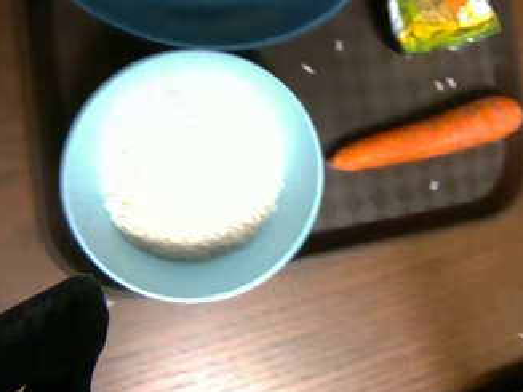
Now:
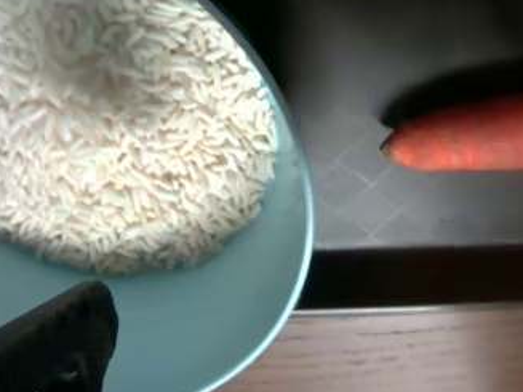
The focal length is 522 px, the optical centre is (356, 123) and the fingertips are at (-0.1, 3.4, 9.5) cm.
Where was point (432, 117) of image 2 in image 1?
[350, 144]
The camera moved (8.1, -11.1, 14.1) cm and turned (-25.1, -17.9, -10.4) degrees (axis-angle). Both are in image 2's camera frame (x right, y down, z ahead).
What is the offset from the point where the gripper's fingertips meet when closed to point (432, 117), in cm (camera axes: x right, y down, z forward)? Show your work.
Match in image 1: (350, 144)
Lens distortion: small
With the camera's turn undone = (350, 144) rotated by (25.1, 17.9, 10.4) degrees = (546, -87)
Parallax in y = -87 - 117 = -204 px
Pixels from centre = -87 - 123 = -210 px
Depth = (focal length · move down - pixels from centre · move ahead) / parallax = (522 · (-11.1) - (-210) · 14.1) / (-204) = (-5794.2 - (-2961)) / (-204) = -2833.2 / (-204) = 13.9 cm
Right of the camera = (x - centre x) · depth / focal length = (432 - 356) · 13.9 / 522 = 2.0 cm
Down from the camera = (y - centre y) · depth / focal length = (117 - 123) · 13.9 / 522 = -0.2 cm
From the fingertips = (right, down, depth) - fingertips = (2.0, -0.2, 13.9) - (-0.1, 3.4, 9.5) = (2.1, -3.6, 4.4) cm
Would closing now pinch that exact spot? no
